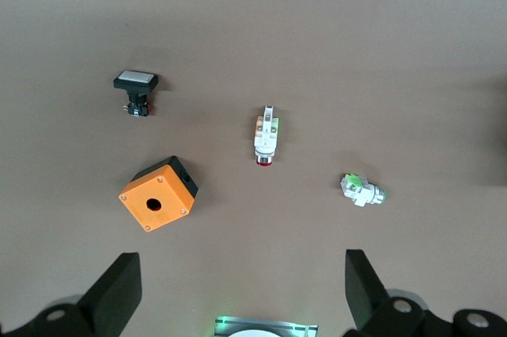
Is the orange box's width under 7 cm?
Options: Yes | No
No
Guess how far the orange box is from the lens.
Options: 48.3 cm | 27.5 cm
48.3 cm
